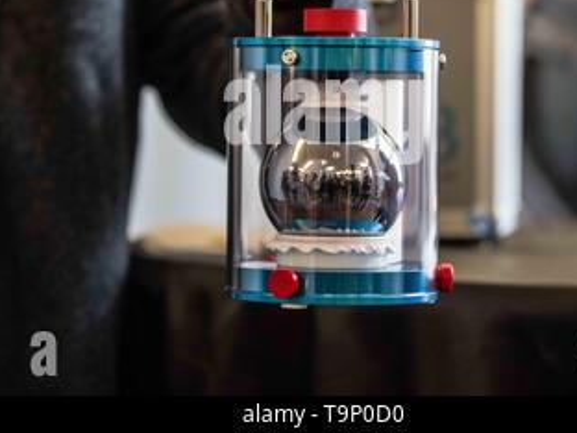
> So is the metal carrying handle further from the camera than 10 ft, would you say? Reply YES or NO.
NO
> So is the shiny silicon sphere near column 333, row 176 further from the camera than 7 ft, would you say? Reply YES or NO.
NO
> So is the surface at column 328, row 222 further from the camera than 10 ft, would you say? Reply YES or NO.
NO
> So is the transparent acrylic cylinder further from the camera than 7 ft, would you say? Reply YES or NO.
NO
> So is the surface at column 341, row 67 further from the camera than 2 ft, would you say? Reply YES or NO.
YES
> So is the surface at column 185, row 267 further from the camera than 20 ft, would you say? Reply YES or NO.
NO
> How far back from the lens is the surface at column 19, row 243?
6.4 ft
> distance the shiny silicon sphere near column 333, row 176 and the metal carrying handle near column 405, row 0
0.4 ft
